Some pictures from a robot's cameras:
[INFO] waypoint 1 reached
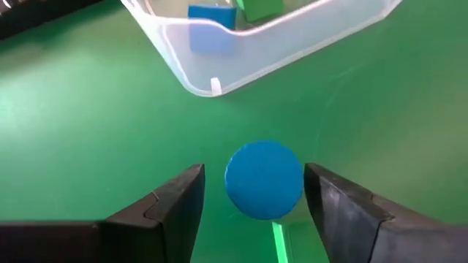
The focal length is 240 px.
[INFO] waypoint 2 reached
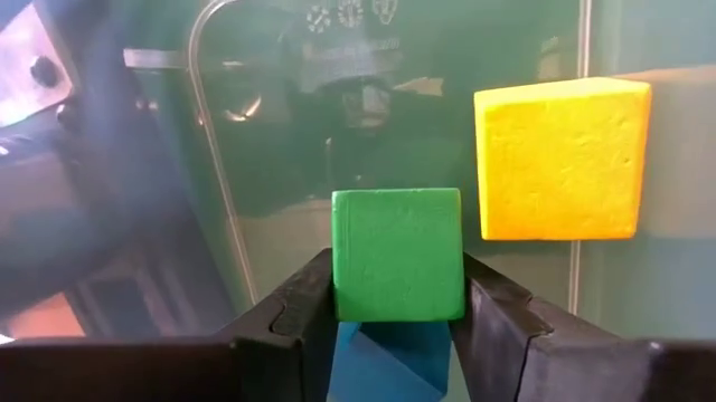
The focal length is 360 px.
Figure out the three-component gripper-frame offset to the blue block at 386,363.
Left 4 mm, down 13 mm and back 25 mm
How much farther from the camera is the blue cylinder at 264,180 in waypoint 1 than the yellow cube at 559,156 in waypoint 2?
21 mm
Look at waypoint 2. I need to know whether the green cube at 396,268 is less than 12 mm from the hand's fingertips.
No
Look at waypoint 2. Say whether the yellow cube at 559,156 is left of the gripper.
No
